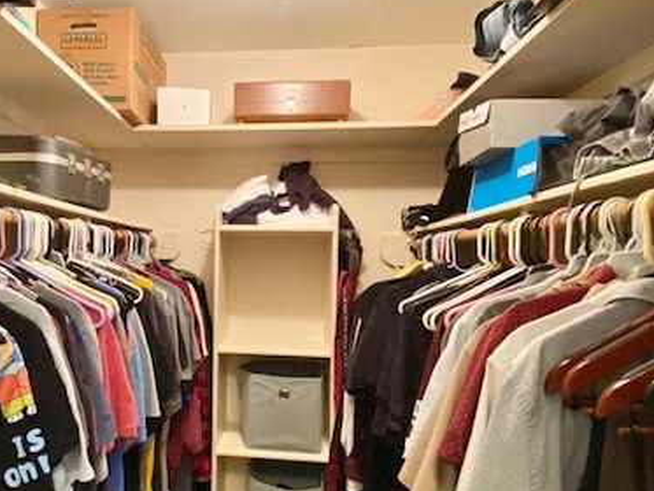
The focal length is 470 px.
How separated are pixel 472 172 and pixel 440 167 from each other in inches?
18.3

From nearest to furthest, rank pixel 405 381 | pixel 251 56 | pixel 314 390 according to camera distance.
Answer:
1. pixel 405 381
2. pixel 314 390
3. pixel 251 56

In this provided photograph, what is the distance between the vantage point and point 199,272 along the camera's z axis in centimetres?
190

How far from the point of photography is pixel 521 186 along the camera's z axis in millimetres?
1127

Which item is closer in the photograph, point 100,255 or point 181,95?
point 100,255

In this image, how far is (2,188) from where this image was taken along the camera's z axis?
81 cm

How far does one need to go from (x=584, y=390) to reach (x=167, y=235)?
5.16 feet

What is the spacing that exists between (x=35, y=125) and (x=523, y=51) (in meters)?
1.40

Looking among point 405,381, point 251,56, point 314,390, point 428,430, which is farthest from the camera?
point 251,56

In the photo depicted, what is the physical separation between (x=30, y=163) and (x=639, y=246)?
1248mm

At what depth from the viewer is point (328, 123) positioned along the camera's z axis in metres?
1.65

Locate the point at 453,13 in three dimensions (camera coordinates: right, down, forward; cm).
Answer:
(39, -76, 176)

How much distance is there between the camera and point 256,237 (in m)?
1.91

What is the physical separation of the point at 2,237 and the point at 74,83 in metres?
0.54

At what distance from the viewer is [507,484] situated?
0.66 metres

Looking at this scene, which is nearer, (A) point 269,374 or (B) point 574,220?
(B) point 574,220

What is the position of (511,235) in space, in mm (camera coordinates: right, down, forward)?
(373, -13, 1108)

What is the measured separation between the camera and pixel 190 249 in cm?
190

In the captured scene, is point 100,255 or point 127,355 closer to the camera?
point 127,355

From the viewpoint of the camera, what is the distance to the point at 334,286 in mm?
1571

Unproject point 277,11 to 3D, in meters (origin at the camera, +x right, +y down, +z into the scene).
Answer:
(-0.18, -0.77, 1.64)

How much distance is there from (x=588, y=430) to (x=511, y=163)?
665 mm

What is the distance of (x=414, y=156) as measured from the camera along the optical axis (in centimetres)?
198
